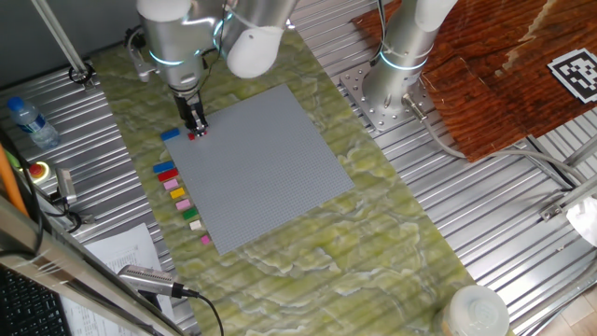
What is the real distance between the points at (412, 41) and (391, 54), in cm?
7.4
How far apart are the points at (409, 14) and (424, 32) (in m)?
0.060
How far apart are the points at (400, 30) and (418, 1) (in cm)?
10.7
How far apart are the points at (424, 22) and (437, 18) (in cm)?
2.8
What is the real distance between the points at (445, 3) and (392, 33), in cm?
14.5
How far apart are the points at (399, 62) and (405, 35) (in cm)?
8.3
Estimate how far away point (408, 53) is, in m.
1.036
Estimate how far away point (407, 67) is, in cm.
107.8
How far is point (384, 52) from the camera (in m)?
1.082
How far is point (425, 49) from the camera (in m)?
1.034
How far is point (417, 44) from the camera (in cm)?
100.8
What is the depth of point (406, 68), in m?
1.082
